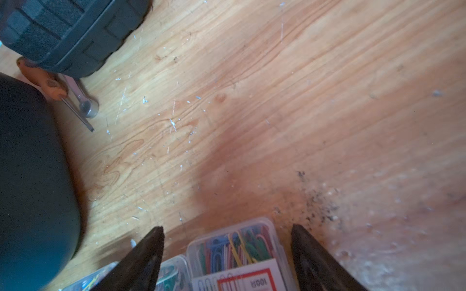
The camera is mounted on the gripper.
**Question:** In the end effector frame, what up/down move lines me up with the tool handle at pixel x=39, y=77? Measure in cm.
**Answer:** up 6.6

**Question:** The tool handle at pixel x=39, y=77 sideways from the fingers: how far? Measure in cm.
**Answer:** left 22.9

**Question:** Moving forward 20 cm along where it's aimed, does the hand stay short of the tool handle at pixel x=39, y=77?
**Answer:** No.

